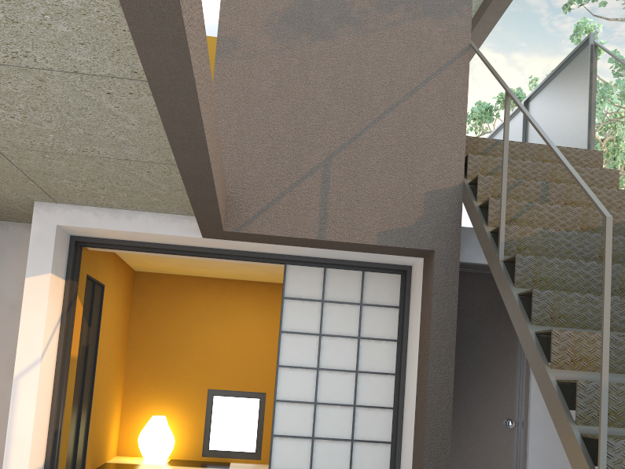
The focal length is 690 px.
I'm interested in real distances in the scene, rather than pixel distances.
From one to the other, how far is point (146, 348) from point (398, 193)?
4.19 m

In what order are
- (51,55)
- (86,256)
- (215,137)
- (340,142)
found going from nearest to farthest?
1. (51,55)
2. (215,137)
3. (340,142)
4. (86,256)

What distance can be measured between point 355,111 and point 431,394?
1.97 meters

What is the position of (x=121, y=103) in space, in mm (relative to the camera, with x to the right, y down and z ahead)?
(-781, -531, 2934)

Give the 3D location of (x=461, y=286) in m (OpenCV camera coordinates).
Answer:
(1.10, 0.38, 5.08)

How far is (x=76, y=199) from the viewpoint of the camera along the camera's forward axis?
4.66 m

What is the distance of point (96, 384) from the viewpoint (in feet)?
20.6

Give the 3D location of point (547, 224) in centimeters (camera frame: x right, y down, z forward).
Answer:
(146, -6, 428)

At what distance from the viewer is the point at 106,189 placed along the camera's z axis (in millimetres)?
4336

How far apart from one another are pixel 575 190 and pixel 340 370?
2112mm

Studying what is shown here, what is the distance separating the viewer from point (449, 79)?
4.93 meters

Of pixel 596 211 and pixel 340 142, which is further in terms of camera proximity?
pixel 340 142

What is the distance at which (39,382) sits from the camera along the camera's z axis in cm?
461

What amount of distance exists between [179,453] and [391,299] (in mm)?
3582

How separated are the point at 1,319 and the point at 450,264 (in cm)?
347

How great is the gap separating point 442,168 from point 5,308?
350 centimetres

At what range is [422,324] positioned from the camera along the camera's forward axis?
4804 mm

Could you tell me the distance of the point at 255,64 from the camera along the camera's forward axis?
482 centimetres

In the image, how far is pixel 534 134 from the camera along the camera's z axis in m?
6.68

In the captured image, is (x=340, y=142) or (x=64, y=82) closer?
(x=64, y=82)

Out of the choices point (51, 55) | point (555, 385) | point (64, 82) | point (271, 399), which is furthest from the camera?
point (271, 399)

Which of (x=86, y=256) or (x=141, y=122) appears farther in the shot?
(x=86, y=256)

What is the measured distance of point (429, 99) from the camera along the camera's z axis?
4.89 metres
